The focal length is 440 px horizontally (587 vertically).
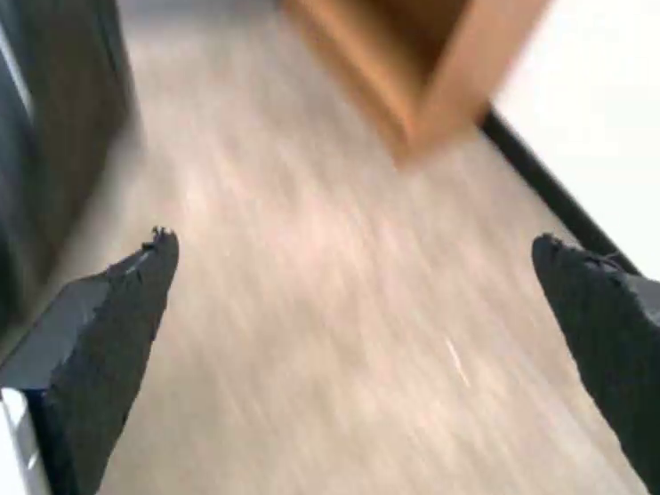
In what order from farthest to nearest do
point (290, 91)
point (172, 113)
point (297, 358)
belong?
point (290, 91)
point (172, 113)
point (297, 358)

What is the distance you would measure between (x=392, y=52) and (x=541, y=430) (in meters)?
0.619

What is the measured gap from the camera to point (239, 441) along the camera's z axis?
0.474 meters

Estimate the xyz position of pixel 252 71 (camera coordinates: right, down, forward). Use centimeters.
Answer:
(-14.8, -25.1, 82.5)

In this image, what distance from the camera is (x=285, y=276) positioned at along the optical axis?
0.612m

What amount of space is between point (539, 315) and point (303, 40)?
0.632 meters

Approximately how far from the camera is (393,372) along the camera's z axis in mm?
600

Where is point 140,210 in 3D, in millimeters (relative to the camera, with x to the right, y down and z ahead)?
(-252, -37, 574)

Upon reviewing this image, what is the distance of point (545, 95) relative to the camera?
93.8 cm

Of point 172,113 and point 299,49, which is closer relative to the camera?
point 172,113

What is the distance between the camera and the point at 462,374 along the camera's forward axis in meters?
0.646

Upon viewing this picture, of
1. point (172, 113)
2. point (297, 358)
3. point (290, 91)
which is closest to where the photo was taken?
point (297, 358)

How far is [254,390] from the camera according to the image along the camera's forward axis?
0.510 m

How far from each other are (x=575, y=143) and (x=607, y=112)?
0.231 ft

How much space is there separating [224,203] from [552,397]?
1.833ft

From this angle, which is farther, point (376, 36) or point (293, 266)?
point (376, 36)

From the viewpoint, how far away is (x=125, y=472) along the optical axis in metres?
0.416

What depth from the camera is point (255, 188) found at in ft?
2.219

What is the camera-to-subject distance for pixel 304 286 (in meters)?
0.616

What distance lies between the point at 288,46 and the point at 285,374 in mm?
584

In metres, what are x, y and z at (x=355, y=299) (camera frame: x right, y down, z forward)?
(0.037, 0.057, 0.640)

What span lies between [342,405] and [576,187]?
2.267 feet
